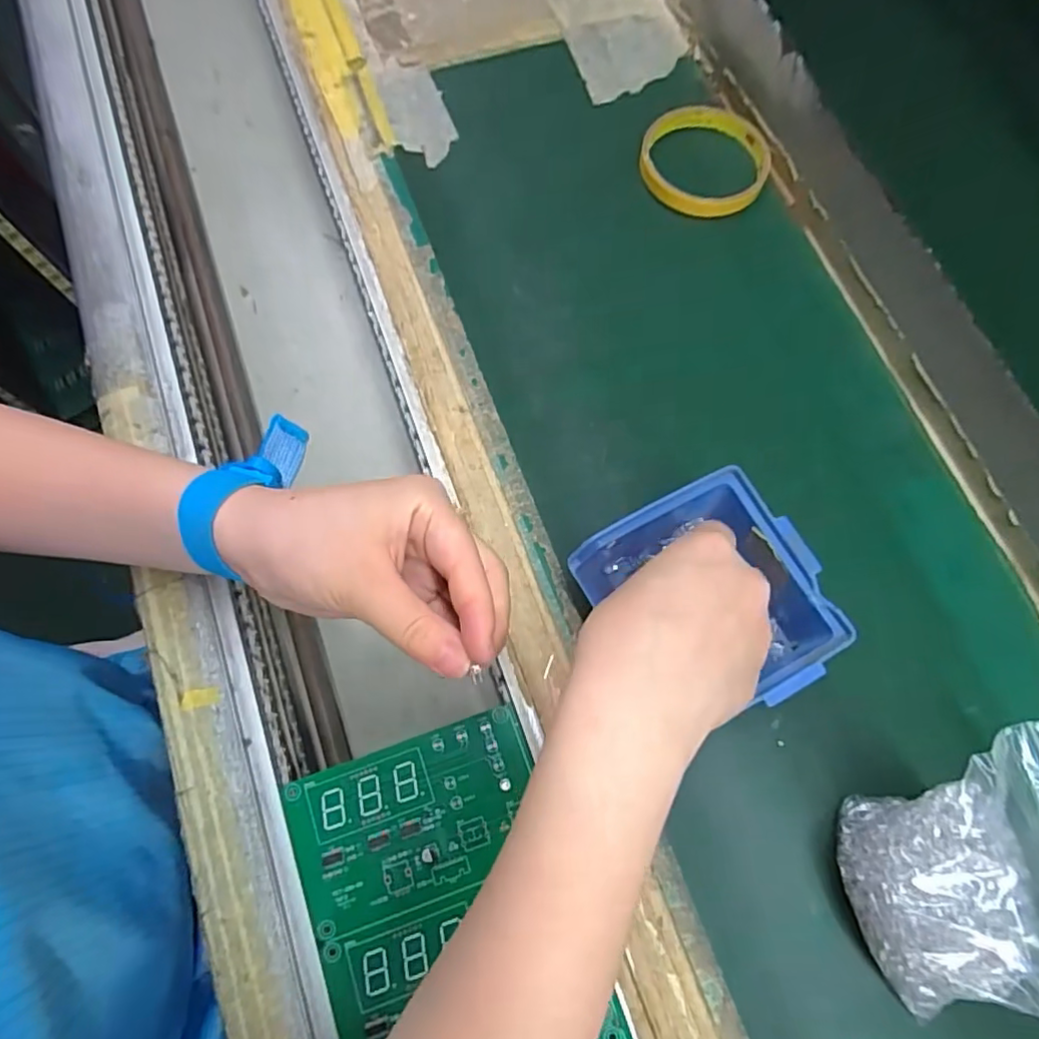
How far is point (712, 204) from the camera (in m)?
0.395
